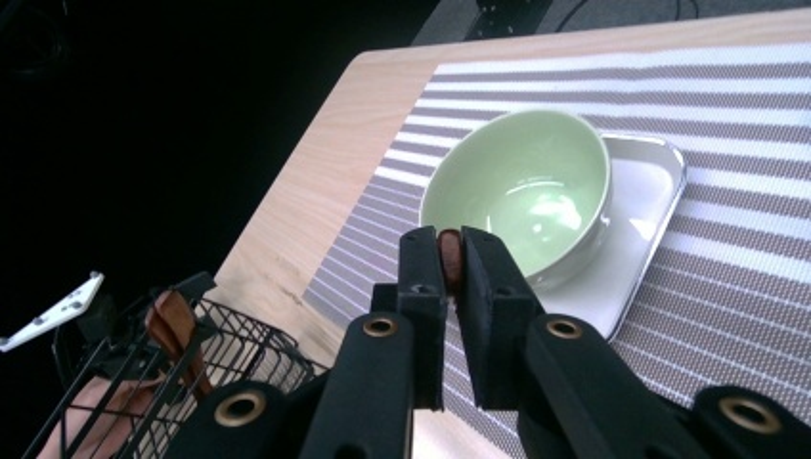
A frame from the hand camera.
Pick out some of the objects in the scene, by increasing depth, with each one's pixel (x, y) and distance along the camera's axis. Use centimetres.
- striped placemat: [723, 297], 21.8 cm
- white rectangular tray: [649, 174], 27.0 cm
- light green bowl: [538, 180], 29.9 cm

